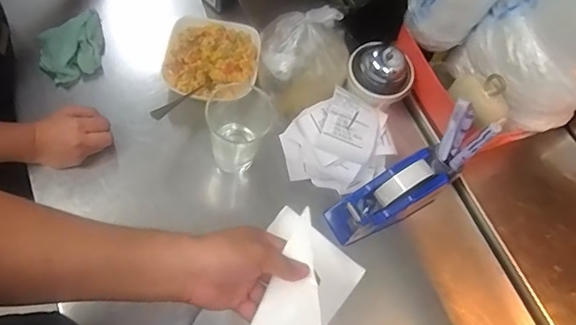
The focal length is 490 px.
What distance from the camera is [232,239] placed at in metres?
0.475

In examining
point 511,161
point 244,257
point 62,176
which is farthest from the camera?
point 511,161

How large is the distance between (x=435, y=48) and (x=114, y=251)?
0.542 meters

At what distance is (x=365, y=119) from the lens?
28.54 inches

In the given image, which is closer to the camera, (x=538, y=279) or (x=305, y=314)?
(x=305, y=314)

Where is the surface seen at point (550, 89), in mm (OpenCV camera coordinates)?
(315, -90, 629)

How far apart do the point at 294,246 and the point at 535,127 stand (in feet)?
1.310

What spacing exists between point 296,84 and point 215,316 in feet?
1.139

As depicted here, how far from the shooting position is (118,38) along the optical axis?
87.7 cm

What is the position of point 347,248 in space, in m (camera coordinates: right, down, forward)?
(0.082, 0.121, 0.724)

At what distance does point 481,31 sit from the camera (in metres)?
0.688

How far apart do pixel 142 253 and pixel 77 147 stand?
0.305 meters

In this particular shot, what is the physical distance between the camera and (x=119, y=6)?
0.875m

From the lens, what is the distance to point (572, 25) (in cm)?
55.9

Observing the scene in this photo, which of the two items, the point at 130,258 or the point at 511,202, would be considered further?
the point at 511,202

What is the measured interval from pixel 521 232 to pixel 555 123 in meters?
0.159

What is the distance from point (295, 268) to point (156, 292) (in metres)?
0.146

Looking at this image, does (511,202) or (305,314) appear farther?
(511,202)

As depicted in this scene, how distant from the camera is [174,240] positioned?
447 millimetres

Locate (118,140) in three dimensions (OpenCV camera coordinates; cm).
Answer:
(-26.4, -3.4, 73.5)

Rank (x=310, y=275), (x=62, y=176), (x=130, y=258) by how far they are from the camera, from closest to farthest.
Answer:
(x=130, y=258) → (x=310, y=275) → (x=62, y=176)

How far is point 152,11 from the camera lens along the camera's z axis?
886 millimetres

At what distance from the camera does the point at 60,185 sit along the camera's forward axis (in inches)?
27.19
